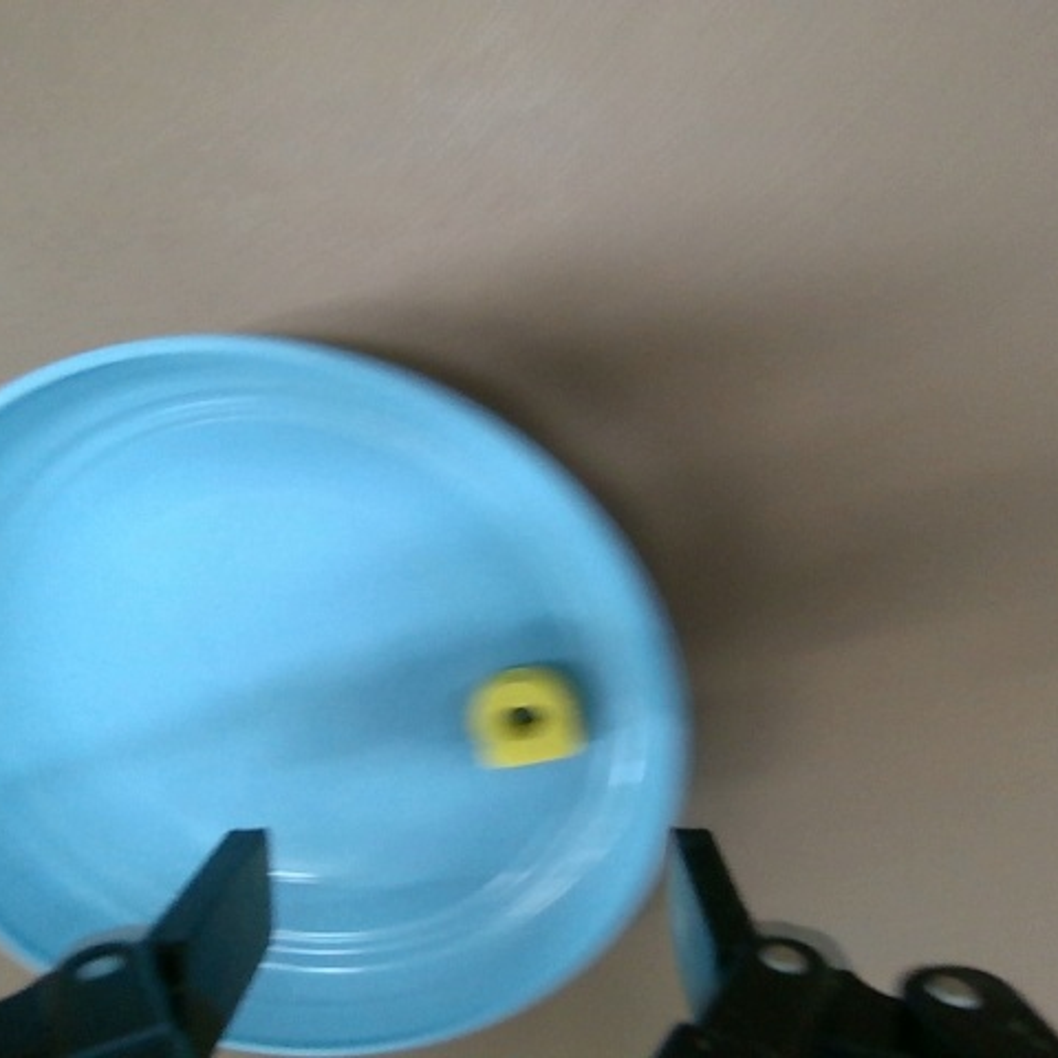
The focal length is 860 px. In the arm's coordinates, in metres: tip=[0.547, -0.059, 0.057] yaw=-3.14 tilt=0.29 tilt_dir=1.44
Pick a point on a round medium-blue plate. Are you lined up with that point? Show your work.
Round medium-blue plate: at (76, 618)
Spot straight below the gripper: (491, 703)
Offset right in the image ≈ -0.108 m
Offset up in the image ≈ 0.020 m
Image right, in the arm's axes = (cos(yaw), sin(yaw)) = (cos(-3.14), sin(-3.14)) = (-1.000, -0.002)
Image up, in the arm's axes = (-sin(yaw), cos(yaw)) = (0.002, -1.000)
Move = offset right × image right + offset up × image up = -0.108 × (-1.000, -0.002) + 0.020 × (0.002, -1.000) = (0.108, -0.020) m
New position = tip + move = (0.547, -0.059) + (0.108, -0.020) = (0.655, -0.079) m
Length of the move = √(0.108² + (-0.020)²) = 0.110 m
Lined up (within 0.02 m)? 0.110 ≥ 0.02, so no
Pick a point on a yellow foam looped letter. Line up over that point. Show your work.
Yellow foam looped letter: at (527, 719)
Spot straight below the gripper: (491, 703)
Offset right in the image ≈ 0.009 m
Offset up in the image ≈ -0.006 m
Image right, in the arm's axes = (cos(yaw), sin(yaw)) = (cos(-3.14), sin(-3.14)) = (-1.000, -0.002)
Image up, in the arm's axes = (-sin(yaw), cos(yaw)) = (0.002, -1.000)
Move = offset right × image right + offset up × image up = 0.009 × (-1.000, -0.002) + (-0.006) × (0.002, -1.000) = (-0.009, 0.006) m
New position = tip + move = (0.547, -0.059) + (-0.009, 0.006) = (0.538, -0.053) m
Length of the move = √((-0.009)² + 0.006²) = 0.011 m
Lined up to begin with (within 0.02 m)? 0.011 < 0.02, so yes
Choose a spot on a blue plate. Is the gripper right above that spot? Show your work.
Blue plate: at (76, 571)
Spot straight below the gripper: (491, 703)
Offset right in the image ≈ -0.105 m
Offset up in the image ≈ 0.033 m
Image right, in the arm's axes = (cos(yaw), sin(yaw)) = (cos(-3.14), sin(-3.14)) = (-1.000, -0.002)
Image up, in the arm's axes = (-sin(yaw), cos(yaw)) = (0.002, -1.000)
Move = offset right × image right + offset up × image up = -0.105 × (-1.000, -0.002) + 0.033 × (0.002, -1.000) = (0.105, -0.033) m
New position = tip + move = (0.547, -0.059) + (0.105, -0.033) = (0.652, -0.092) m
Length of the move = √(0.105² + (-0.033)²) = 0.110 m
Lined up (within 0.02 m)? 0.110 ≥ 0.02, so no
